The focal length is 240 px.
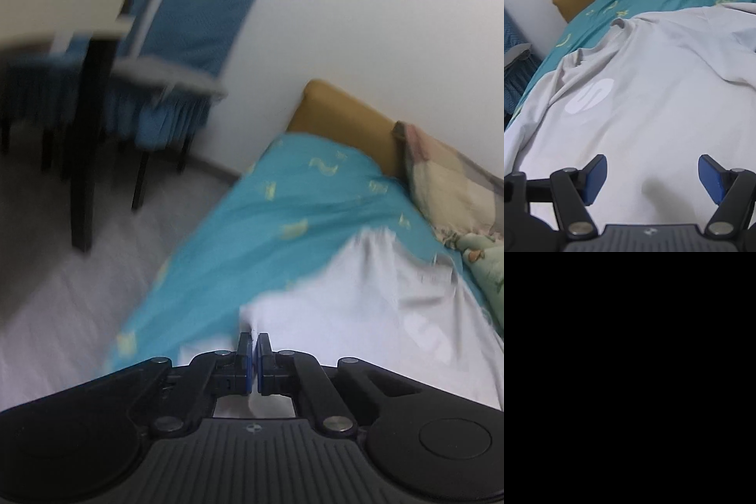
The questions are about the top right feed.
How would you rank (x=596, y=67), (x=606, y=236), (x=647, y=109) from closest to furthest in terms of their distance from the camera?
(x=606, y=236) < (x=647, y=109) < (x=596, y=67)

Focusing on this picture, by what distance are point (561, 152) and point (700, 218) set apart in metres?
0.210

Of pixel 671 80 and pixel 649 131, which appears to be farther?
pixel 671 80

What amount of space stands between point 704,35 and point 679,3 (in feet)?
0.752

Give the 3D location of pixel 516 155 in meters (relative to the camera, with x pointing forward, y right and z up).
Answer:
(0.391, -0.202, -0.055)

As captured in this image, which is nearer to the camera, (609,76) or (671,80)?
(671,80)

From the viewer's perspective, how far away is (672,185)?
21.3 cm

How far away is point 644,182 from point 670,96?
12.2cm

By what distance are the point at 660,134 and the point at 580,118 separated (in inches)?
5.66

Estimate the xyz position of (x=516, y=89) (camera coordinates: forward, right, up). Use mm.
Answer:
(1057, -551, 164)

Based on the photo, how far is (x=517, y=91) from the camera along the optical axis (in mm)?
1056

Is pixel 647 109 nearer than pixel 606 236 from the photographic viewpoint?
No

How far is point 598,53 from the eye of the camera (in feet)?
1.530

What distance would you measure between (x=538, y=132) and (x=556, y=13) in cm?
98.7

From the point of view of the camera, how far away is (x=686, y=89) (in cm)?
29.3

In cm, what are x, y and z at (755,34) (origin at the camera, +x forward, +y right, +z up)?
(26.1, 16.1, 11.6)

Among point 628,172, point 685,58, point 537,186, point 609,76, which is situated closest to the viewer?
point 537,186

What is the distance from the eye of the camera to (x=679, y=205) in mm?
196

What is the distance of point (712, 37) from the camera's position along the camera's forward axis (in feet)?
1.067

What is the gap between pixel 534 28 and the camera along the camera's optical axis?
3.967 ft

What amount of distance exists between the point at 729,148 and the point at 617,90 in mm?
203

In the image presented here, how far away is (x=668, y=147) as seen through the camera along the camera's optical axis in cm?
24.6

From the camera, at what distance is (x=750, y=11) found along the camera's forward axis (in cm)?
33.7
